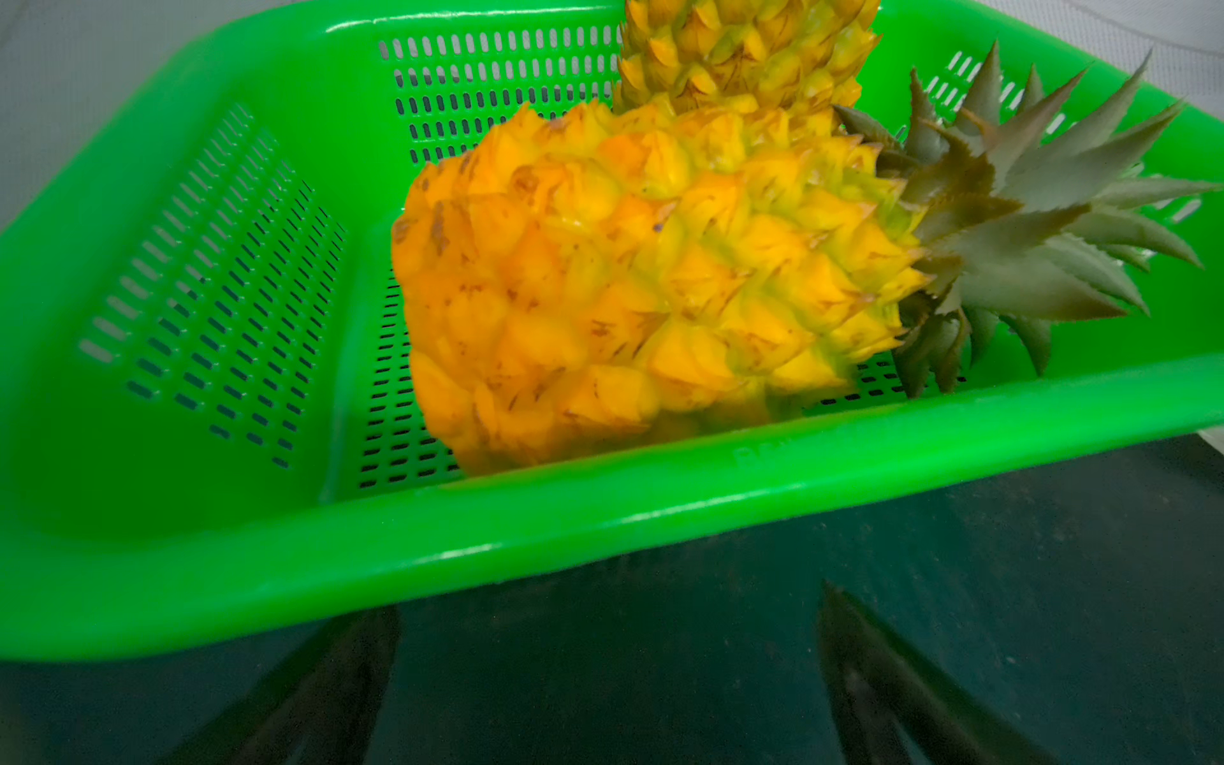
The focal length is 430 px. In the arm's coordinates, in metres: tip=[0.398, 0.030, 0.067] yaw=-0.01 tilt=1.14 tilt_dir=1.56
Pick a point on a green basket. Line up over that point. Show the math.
Green basket: at (597, 511)
Where the gripper would land: (605, 611)
Offset right in the picture ≈ -0.002 m
Offset up in the picture ≈ 0.009 m
Picture right, in the arm's axes = (cos(yaw), sin(yaw)) = (cos(-0.01), sin(-0.01)) = (1.000, -0.010)
Picture up, in the arm's axes = (-sin(yaw), cos(yaw)) = (0.010, 1.000)
Move = offset right * picture right + offset up * picture up = -0.002 * (1.000, -0.010) + 0.009 * (0.010, 1.000) = (-0.002, 0.009) m
New position = tip + move = (0.398, 0.030) + (-0.002, 0.009) = (0.396, 0.039) m
Length of the move = sqrt((-0.002)^2 + 0.009^2) = 0.009 m
Lined up already (within 0.02 m)? 0.009 < 0.02, so yes
